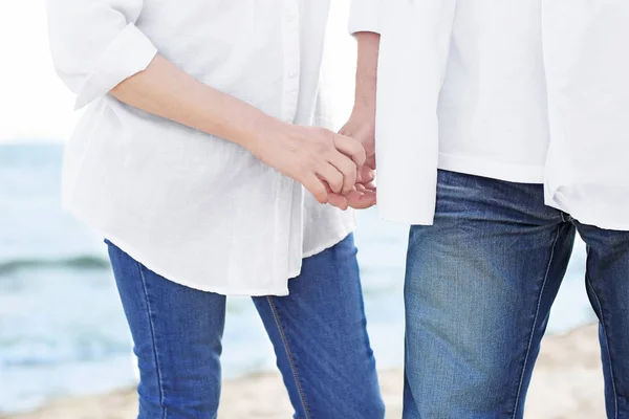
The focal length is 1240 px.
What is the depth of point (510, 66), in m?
1.417
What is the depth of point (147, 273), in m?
1.643
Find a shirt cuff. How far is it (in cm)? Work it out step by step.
Location: (117, 64)
Edge pixels: (74, 107), (146, 36)
Apparent span = sqrt((146 - 74)^2 + (107 - 36)^2) = 101 px
Actual span ≈ 12.5 cm
Depth = focal length * actual span / apparent span = 1240 * 12.5 / 101 = 153.5 cm
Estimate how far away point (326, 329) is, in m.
1.794
